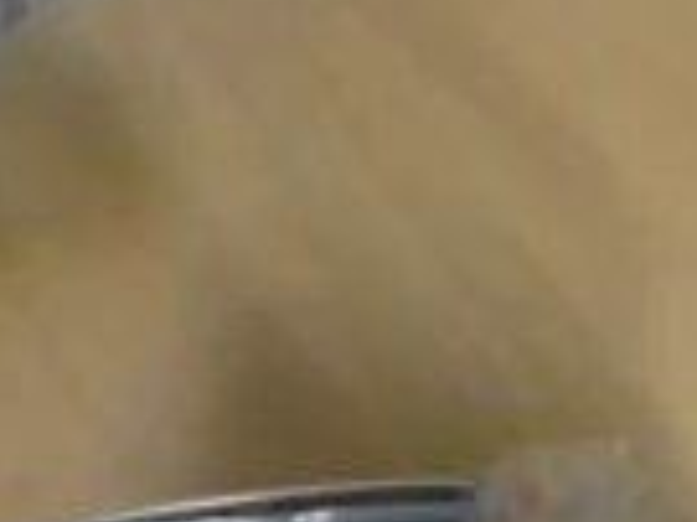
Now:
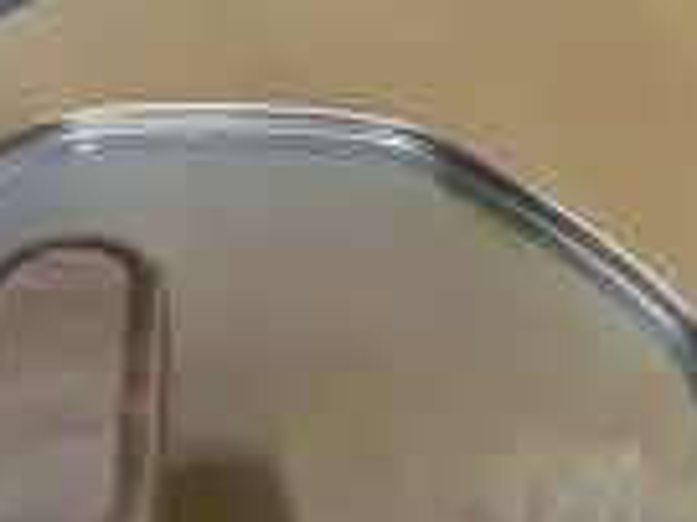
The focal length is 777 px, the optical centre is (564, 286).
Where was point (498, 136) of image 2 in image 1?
[659, 426]
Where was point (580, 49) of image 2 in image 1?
out of view
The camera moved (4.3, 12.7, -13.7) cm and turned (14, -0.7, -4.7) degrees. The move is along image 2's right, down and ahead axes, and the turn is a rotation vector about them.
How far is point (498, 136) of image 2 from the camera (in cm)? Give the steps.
Same point in image 1: (659, 426)
Lens distortion: small
With the camera's turn undone = (659, 426) rotated by (-14, 0.7, 4.7) degrees = (656, 644)
Disparity in y = 644 - 136 = 508 px
Pixels from centre = 644 - 286 = 358 px
Depth = (focal length · move down - pixels from centre · move ahead) / disparity = (777 · 12.7 - 358 · (-13.7)) / 508 = (9867.9 - (-4904.6)) / 508 = 14772.5 / 508 = 29.1 cm
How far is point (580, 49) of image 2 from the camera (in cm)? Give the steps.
Same point in image 1: out of view, so can't triangulate
Estimated depth ≈ 34.4 cm
